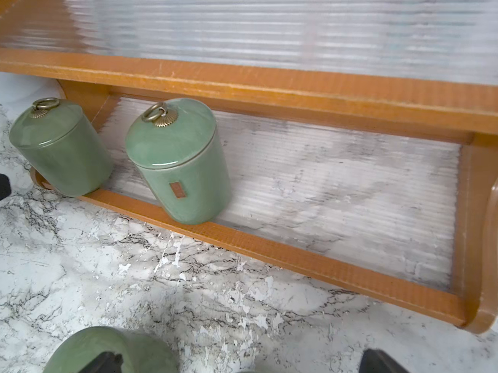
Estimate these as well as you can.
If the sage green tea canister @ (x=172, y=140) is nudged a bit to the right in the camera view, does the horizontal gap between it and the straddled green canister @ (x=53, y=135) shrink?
No
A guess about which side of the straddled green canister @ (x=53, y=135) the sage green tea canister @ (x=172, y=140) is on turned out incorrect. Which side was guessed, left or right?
Left
